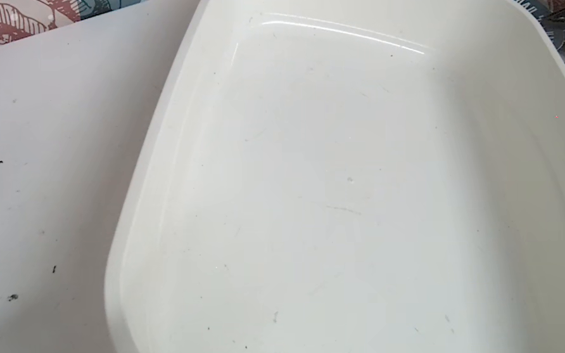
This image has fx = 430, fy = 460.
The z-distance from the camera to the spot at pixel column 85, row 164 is 13.7 in.
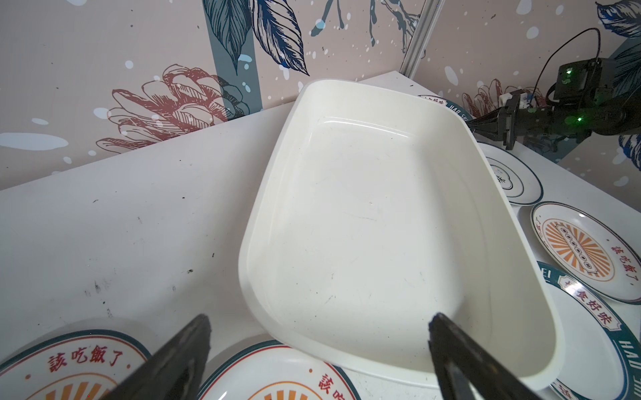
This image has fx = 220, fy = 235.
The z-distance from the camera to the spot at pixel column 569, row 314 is 12.5 in.
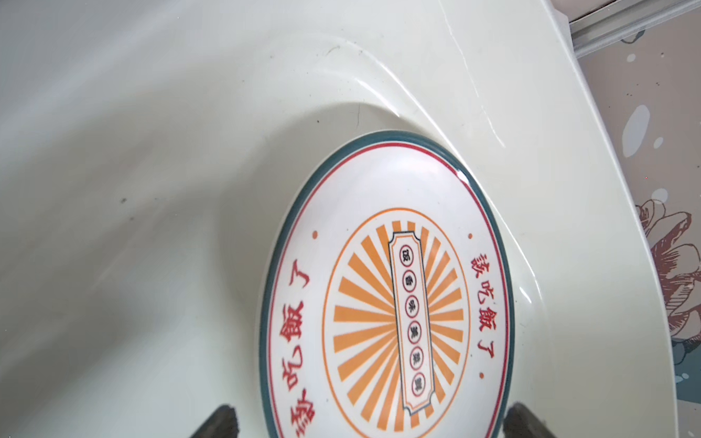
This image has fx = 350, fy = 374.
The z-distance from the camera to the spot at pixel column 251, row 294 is 5.4 in.
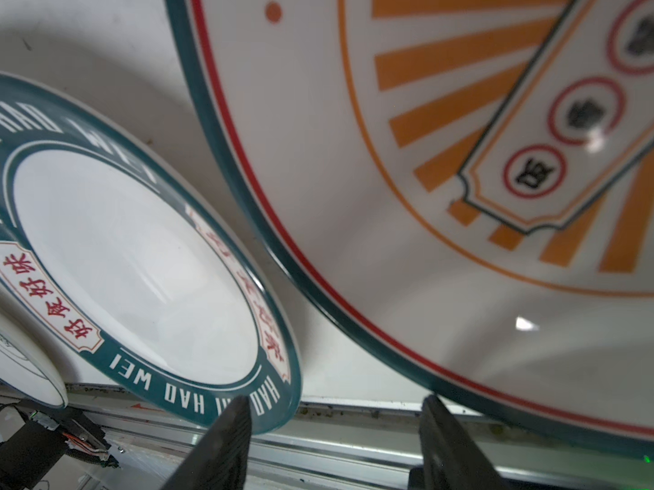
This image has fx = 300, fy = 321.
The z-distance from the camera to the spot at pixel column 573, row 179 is 2.4 in.
